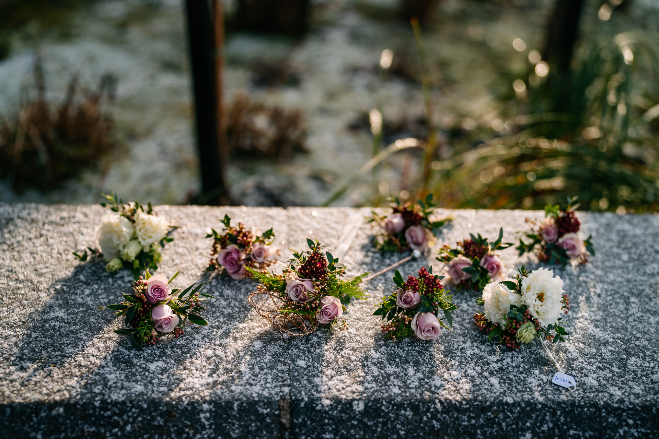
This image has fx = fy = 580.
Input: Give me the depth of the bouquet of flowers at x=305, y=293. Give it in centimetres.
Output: 67.2 cm
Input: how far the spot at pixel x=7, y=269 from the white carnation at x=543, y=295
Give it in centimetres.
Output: 66.4 cm
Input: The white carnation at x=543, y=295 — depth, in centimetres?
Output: 67.1 cm
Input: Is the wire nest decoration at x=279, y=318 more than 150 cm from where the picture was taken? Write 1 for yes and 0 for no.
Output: 0
